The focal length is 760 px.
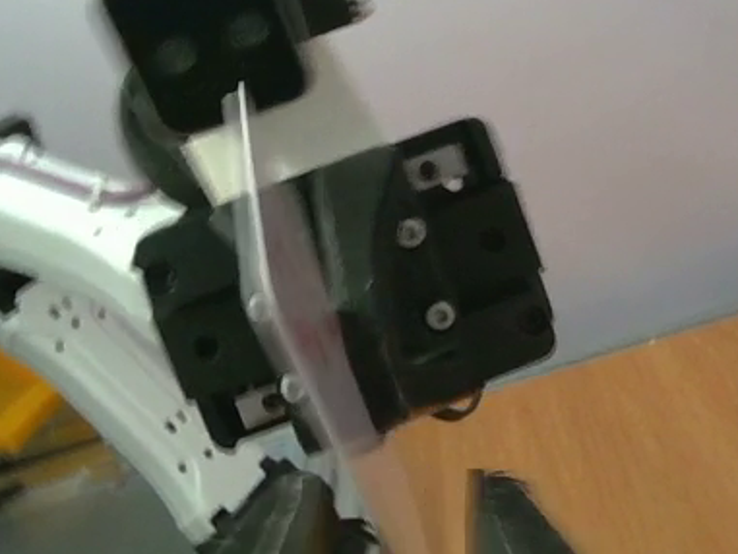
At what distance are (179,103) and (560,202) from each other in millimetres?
604

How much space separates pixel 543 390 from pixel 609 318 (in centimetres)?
13.5

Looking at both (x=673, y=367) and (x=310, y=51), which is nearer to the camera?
(x=310, y=51)

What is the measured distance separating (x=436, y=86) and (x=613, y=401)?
322 millimetres

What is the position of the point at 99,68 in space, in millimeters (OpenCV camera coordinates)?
(-240, -186, 678)

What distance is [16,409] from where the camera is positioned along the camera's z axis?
2.901 feet

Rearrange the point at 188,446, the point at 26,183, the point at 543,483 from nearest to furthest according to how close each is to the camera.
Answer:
the point at 26,183 < the point at 188,446 < the point at 543,483

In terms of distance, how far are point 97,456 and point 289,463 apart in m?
0.48

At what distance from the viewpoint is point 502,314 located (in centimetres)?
19.7

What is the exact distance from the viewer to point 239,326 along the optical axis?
204mm

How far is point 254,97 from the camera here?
0.612ft

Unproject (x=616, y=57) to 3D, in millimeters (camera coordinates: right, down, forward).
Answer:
(223, -197, 669)

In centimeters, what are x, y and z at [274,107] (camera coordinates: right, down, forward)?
(-2.3, -4.2, 18.8)

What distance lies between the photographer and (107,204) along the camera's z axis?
1.286 feet

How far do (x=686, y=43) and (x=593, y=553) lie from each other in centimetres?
43.9

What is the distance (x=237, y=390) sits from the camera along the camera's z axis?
21.1 cm

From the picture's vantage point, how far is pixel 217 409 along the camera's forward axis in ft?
0.69

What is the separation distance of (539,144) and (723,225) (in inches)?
8.25

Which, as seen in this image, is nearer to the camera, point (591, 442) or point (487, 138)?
point (487, 138)

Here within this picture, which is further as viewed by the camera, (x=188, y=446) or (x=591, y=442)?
(x=591, y=442)

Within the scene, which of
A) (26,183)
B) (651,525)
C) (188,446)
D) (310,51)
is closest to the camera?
(310,51)

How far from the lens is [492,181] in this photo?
20.6cm

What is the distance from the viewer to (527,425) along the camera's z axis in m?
0.69
